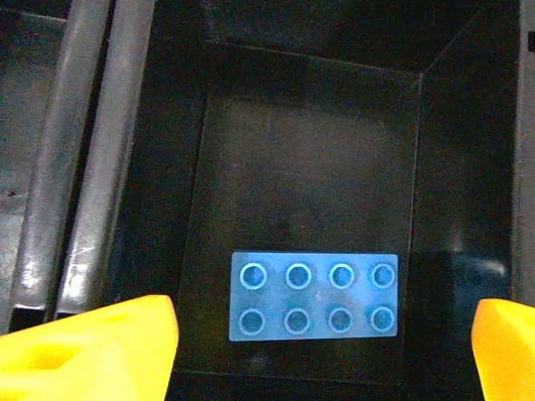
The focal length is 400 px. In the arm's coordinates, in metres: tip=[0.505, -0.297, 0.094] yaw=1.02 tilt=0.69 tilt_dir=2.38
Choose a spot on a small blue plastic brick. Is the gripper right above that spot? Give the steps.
Small blue plastic brick: at (287, 294)
Where the gripper would land: (301, 297)
Gap right in the picture ~ -0.006 m
Gap up in the picture ~ 0.001 m
Picture right, in the arm's axes = (cos(yaw), sin(yaw)) = (cos(1.02), sin(1.02)) = (0.523, 0.852)
Picture up, in the arm's axes = (-sin(yaw), cos(yaw)) = (-0.852, 0.523)
Move = gap right * picture right + gap up * picture up = -0.006 * (0.523, 0.852) + 0.001 * (-0.852, 0.523) = (-0.004, -0.005) m
New position = tip + move = (0.505, -0.297) + (-0.004, -0.005) = (0.501, -0.302) m
Length of the move = sqrt((-0.004)**2 + (-0.005)**2) = 0.006 m
Lined up (within 0.02 m)? 0.006 < 0.02, so yes
